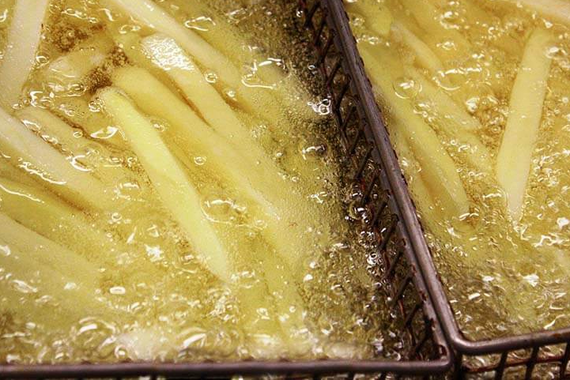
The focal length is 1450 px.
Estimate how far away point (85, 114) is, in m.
0.526
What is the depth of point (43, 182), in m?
0.505
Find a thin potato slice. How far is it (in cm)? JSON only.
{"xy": [29, 11], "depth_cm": 54.6}
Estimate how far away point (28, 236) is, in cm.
48.7
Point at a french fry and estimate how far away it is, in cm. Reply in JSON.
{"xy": [227, 163], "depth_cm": 51.7}
